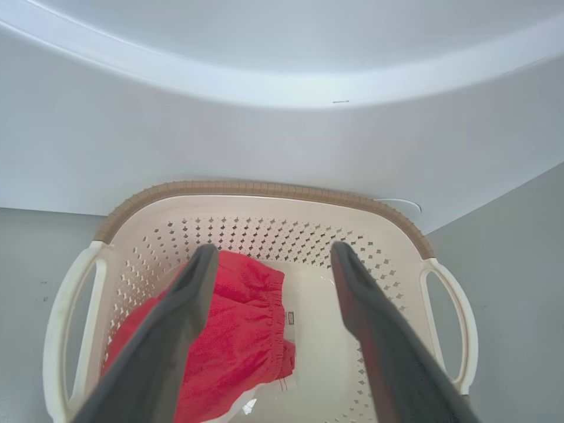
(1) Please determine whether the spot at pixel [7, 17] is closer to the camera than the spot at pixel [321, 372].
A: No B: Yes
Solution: B
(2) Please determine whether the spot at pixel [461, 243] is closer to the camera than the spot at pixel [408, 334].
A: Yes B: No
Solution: B
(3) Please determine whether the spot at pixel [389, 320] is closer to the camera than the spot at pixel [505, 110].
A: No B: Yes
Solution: B
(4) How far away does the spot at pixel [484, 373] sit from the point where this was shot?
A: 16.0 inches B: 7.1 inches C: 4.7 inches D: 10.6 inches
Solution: A
